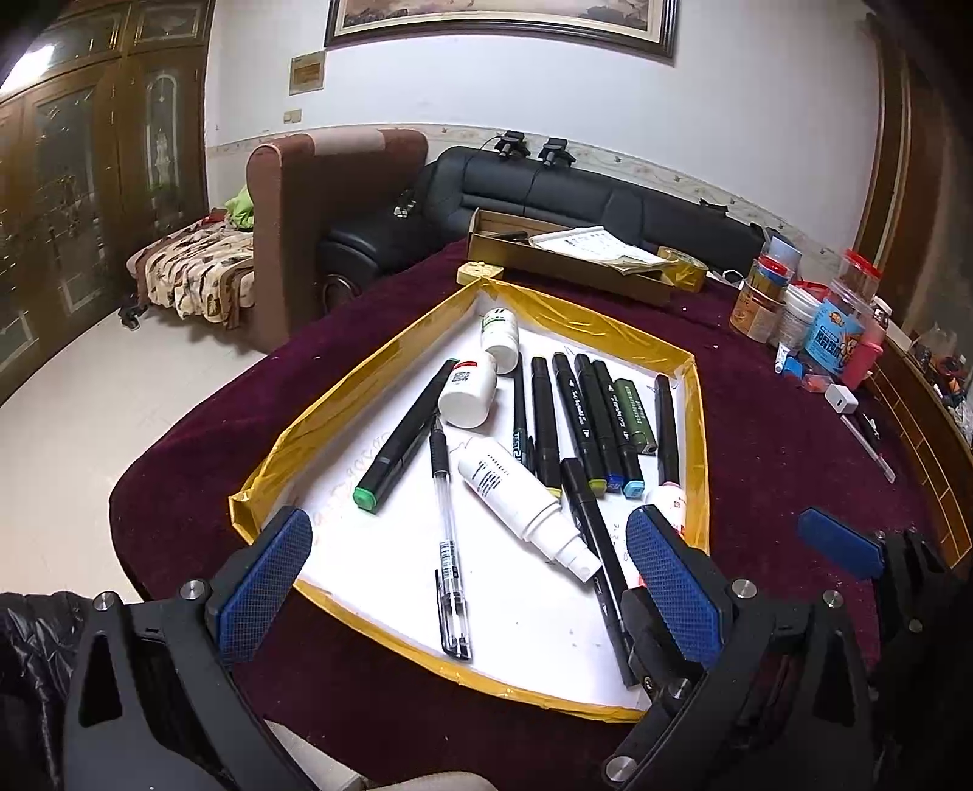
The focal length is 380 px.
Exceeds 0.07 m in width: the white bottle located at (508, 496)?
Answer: no
